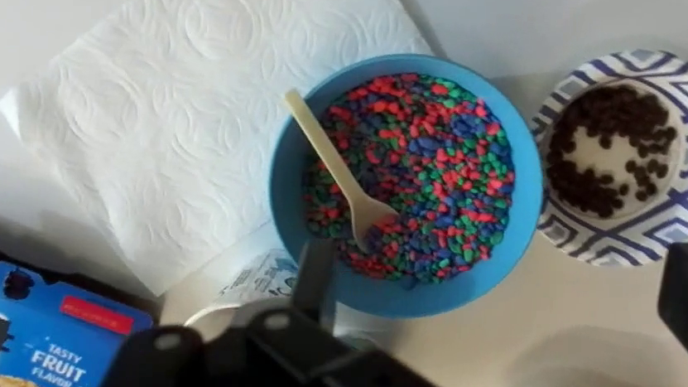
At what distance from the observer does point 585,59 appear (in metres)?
0.417

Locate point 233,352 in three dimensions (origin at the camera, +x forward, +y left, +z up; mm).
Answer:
(115, 21, -30)

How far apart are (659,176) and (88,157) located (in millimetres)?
419

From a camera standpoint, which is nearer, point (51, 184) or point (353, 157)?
point (353, 157)

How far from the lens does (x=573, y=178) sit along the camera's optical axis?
0.436 m

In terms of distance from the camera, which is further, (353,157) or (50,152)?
(50,152)

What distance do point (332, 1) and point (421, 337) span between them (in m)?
0.269

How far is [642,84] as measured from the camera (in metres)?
0.410

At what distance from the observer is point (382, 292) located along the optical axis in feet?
1.380

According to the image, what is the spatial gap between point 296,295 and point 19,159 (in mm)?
413

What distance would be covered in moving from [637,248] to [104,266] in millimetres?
401

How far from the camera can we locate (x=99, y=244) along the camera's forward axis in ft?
1.582

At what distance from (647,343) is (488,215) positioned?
19.4 centimetres

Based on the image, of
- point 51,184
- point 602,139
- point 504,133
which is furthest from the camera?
point 51,184

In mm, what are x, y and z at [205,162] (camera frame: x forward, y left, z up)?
(452, 100, 23)

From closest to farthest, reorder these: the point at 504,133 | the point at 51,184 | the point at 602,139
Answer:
the point at 504,133 → the point at 602,139 → the point at 51,184

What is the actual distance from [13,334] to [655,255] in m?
0.465

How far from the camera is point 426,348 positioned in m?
0.493

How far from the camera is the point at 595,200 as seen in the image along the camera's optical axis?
0.438m

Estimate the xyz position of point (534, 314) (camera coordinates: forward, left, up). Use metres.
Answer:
(0.476, -0.152, -0.097)

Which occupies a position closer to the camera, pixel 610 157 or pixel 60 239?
pixel 610 157

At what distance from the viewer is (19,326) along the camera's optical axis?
1.496ft

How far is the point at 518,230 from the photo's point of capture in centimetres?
39.3
